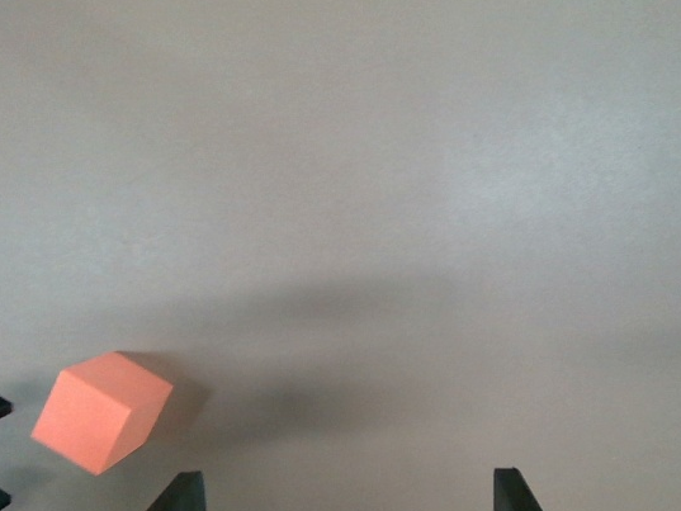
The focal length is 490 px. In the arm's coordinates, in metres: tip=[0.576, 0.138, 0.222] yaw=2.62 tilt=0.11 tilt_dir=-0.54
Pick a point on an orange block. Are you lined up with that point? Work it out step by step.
Orange block: pixel (105, 403)
Spot straight below the gripper: (399, 340)
Error right in the picture: about -0.206 m
Error up in the picture: about -0.035 m
Picture right, in the arm's axes = (cos(yaw), sin(yaw)) = (cos(2.62), sin(2.62)) = (-0.867, 0.498)
Picture up, in the arm's axes = (-sin(yaw), cos(yaw)) = (-0.498, -0.867)
Move = error right * picture right + error up * picture up = -0.206 * (-0.867, 0.498) + (-0.035) * (-0.498, -0.867) = (0.196, -0.072) m
Target = tip + move = (0.576, 0.138) + (0.196, -0.072) = (0.772, 0.066) m
Length of the move = sqrt(0.196^2 + (-0.072)^2) = 0.209 m
Lined up (within 0.02 m)? 0.209 >= 0.02, so no
